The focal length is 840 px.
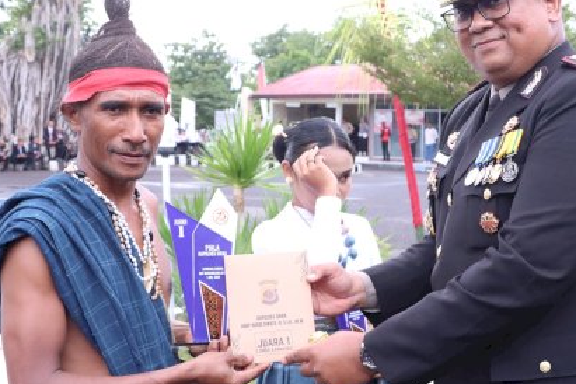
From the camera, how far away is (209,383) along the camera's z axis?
6.27ft

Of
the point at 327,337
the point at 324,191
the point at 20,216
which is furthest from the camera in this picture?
the point at 324,191

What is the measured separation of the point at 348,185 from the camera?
11.7 ft

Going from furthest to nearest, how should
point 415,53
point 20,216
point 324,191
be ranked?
point 415,53, point 324,191, point 20,216

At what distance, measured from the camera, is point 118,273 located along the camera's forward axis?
1.87m

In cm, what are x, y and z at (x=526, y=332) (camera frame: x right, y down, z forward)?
(55, 32, 194)

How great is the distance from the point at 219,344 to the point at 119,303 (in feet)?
1.38

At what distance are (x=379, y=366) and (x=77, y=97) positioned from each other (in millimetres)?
961

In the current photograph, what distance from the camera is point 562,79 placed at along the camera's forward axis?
1958mm

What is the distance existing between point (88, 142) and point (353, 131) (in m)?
30.3

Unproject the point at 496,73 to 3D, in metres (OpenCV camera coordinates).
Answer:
(0.53, -0.30, 2.10)

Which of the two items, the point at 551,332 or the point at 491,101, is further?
the point at 491,101

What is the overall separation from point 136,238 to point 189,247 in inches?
8.3

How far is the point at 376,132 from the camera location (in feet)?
110

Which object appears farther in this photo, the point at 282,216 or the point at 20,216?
the point at 282,216

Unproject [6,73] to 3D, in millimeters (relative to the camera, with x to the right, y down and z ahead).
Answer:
(-8407, -3546, 25378)

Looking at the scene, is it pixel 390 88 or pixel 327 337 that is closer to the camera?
pixel 327 337

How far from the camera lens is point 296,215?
3.36 m

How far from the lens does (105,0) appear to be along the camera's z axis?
7.38ft

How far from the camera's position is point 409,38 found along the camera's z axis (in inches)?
294

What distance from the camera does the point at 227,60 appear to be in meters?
40.2

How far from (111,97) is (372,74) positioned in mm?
6220

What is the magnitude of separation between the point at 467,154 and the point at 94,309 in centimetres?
102
